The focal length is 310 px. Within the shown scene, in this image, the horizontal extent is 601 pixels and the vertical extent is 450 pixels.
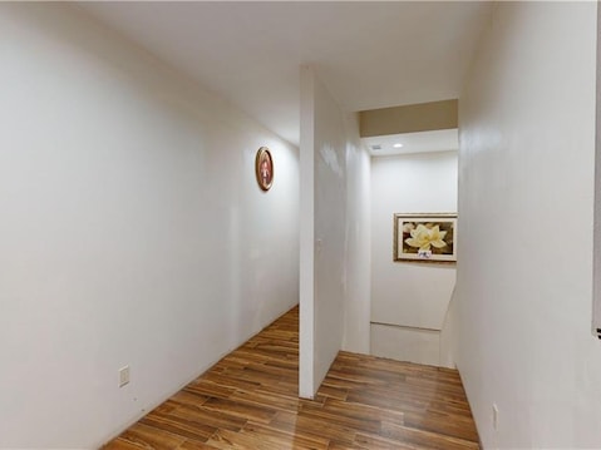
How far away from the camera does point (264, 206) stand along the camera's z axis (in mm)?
3579

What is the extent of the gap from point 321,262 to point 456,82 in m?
1.74

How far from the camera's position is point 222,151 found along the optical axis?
282 centimetres

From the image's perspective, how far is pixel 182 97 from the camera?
7.60 feet

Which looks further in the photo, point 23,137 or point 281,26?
point 281,26

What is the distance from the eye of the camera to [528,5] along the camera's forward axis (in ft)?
3.63

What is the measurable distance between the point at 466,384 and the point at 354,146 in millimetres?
2531

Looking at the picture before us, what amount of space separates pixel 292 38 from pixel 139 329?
2013mm

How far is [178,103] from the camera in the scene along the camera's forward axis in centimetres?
228

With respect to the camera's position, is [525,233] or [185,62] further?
[185,62]

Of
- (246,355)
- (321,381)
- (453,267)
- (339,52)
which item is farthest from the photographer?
(453,267)

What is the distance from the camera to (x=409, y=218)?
4.64 metres

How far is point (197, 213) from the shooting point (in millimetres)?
2495

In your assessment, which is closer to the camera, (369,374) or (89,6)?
(89,6)

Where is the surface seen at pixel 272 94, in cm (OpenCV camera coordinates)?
(-24, -112, 270)

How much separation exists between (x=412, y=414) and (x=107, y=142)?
248 centimetres

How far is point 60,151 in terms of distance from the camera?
152 centimetres

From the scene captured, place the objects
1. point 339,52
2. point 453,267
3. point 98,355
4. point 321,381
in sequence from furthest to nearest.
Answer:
point 453,267 > point 321,381 > point 339,52 > point 98,355

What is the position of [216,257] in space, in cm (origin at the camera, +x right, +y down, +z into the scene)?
(-74, 28, 275)

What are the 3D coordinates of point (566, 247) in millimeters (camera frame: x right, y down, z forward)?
(708, 60, 844)

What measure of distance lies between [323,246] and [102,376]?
5.27 feet

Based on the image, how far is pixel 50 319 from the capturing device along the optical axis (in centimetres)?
149

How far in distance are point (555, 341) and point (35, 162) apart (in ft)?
6.85
